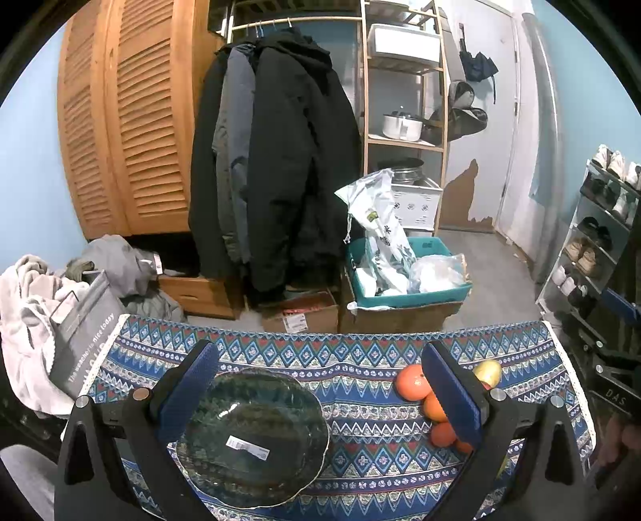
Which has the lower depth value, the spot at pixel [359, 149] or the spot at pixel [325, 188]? the spot at pixel [325, 188]
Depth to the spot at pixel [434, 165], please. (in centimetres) ~101.3 centimetres
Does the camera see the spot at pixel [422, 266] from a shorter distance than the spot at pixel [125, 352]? nope
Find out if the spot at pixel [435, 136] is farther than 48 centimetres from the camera yep
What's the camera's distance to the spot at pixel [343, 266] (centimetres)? ~76.7 centimetres
